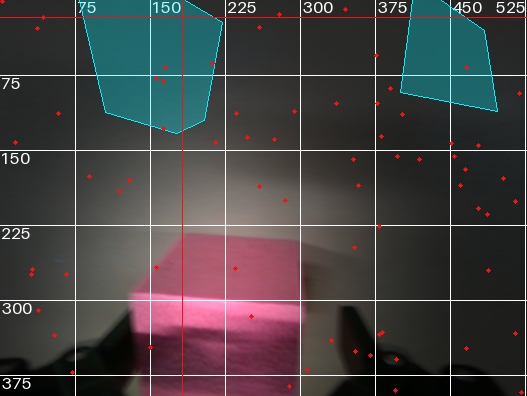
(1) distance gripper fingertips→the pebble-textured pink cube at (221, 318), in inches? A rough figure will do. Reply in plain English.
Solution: The separation between the fingertips and the pebble-textured pink cube at (221, 318) measures 2in.
